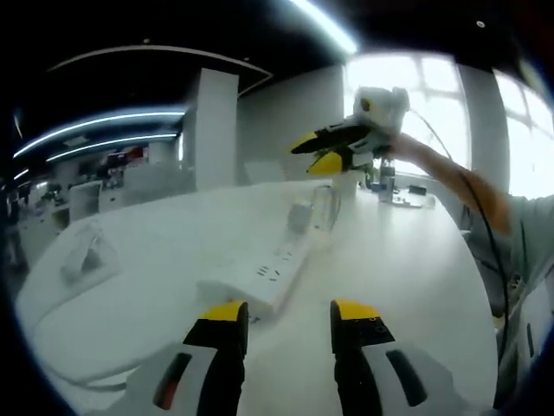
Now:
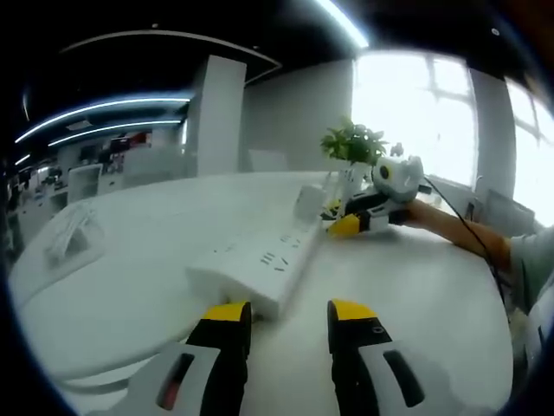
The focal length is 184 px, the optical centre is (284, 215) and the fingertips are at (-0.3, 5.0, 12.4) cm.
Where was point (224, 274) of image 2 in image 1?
[227, 285]
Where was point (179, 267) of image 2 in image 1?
[187, 281]
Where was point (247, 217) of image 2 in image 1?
[247, 231]
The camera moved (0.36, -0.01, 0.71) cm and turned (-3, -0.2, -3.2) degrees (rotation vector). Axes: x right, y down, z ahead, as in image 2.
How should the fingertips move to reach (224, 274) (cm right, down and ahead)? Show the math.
Match in image 1: (227, 285)
Lens distortion: small
Corrected for the turn = (227, 285) rotated by (3, 0.2, 3.2) degrees = (225, 271)
Shift in y = 271 − 274 = -3 px, too small to triangulate
Depth ≈ 11.9 cm
Right of the camera ≈ -4.2 cm
Down from the camera ≈ 4.1 cm
Offset = (right, down, depth) − fingertips = (-4.2, 4.1, 11.9) − (-0.3, 5.0, 12.4) = (-3.9, -0.9, -0.5) cm
Between the fingers? maybe
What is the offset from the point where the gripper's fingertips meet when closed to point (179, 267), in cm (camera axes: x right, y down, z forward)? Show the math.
Match in image 1: (187, 281)
Lens distortion: too large to triangulate
Depth ≈ 20.1 cm
Right of the camera ≈ -13.5 cm
Down from the camera ≈ 6.6 cm
Offset = (right, down, depth) − fingertips = (-13.5, 6.6, 20.1) − (-0.3, 5.0, 12.4) = (-13.2, 1.6, 7.7) cm
Between the fingers? no
